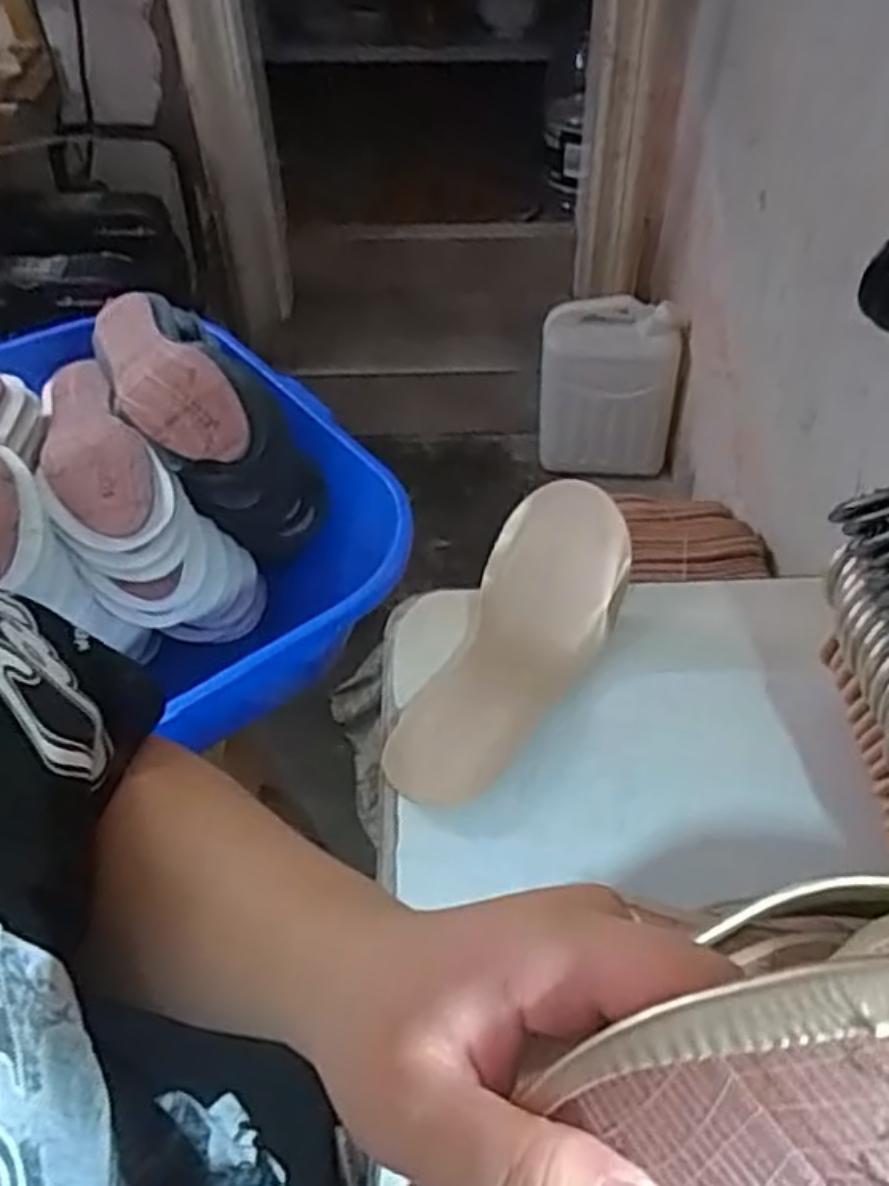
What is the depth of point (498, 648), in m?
0.617
